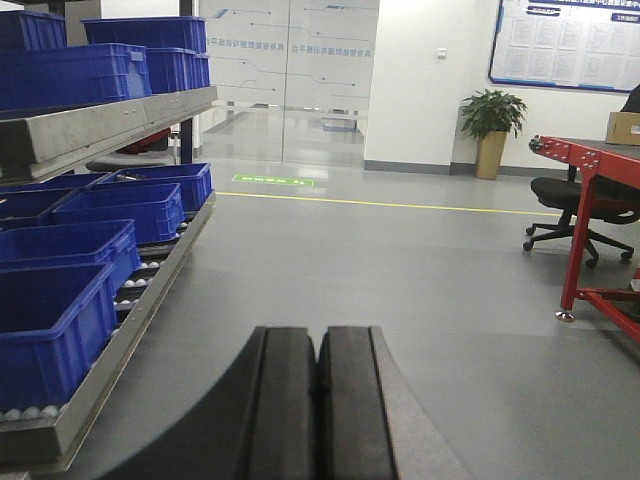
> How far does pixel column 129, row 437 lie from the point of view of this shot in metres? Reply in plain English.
Along the camera's viewing axis, pixel column 129, row 437 is 1.36 m out.
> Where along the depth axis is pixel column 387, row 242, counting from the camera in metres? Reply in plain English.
The depth of pixel column 387, row 242 is 3.10 m.
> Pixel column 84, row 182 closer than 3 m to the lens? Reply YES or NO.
YES
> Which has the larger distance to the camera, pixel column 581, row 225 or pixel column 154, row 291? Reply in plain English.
Between pixel column 581, row 225 and pixel column 154, row 291, the more distant from the lens is pixel column 581, row 225.
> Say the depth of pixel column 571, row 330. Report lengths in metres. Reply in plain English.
The range from the camera to pixel column 571, row 330 is 2.13 m.
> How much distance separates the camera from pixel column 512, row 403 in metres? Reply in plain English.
The range from the camera to pixel column 512, row 403 is 1.65 m.
